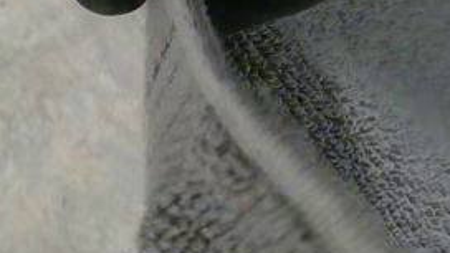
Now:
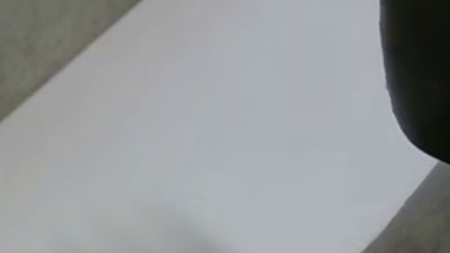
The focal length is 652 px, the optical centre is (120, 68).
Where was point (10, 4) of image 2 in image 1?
[114, 177]
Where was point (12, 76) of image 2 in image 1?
[112, 240]
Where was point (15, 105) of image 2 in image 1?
out of view
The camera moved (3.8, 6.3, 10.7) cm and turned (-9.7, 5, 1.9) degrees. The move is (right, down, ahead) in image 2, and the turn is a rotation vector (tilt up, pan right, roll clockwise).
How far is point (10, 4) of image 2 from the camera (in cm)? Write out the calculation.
Same point in image 1: (114, 177)
Lens distortion: small
Without the rotation = (114, 177) rotated by (9.7, -5, -1.9) degrees = (59, 67)
Disparity in y = 67 - 4 = 63 px
Pixels from centre = 67 - 68 = -1 px
Depth = (focal length * move down - pixels from centre * move ahead) / disparity = (652 * 6.3 - (-1) * 10.7) / 63 = (4107.6 - (-10.7)) / 63 = 4118.3 / 63 = 65.4 cm
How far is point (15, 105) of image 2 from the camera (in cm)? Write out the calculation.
Same point in image 1: out of view, so can't triangulate
Depth ~ 66.1 cm
